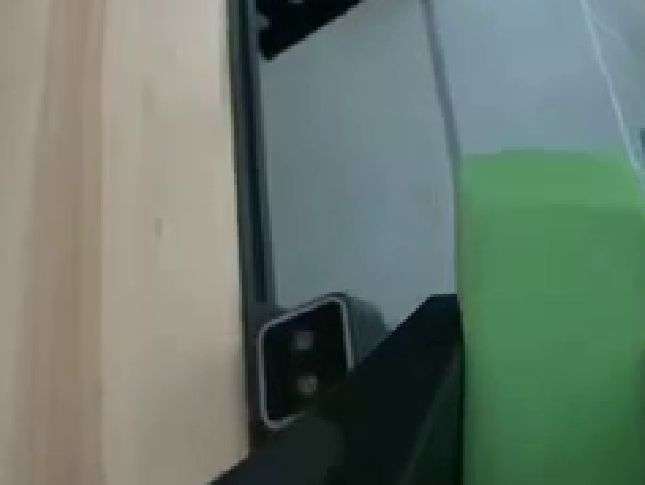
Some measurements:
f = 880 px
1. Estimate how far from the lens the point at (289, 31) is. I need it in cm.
76 cm
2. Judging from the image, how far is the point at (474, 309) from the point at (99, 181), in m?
0.28 m
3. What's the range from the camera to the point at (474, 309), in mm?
90 mm
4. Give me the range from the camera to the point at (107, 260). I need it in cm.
34 cm
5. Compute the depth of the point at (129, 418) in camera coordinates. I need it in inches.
13 in
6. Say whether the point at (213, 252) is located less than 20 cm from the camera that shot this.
nope
